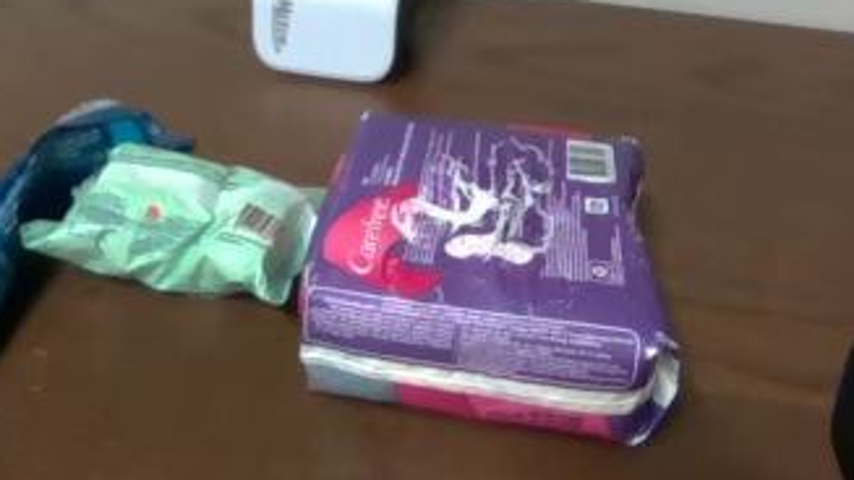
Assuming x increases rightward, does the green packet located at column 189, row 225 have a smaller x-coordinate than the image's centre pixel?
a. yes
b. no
a
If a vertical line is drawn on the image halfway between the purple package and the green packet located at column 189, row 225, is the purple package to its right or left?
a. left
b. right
b
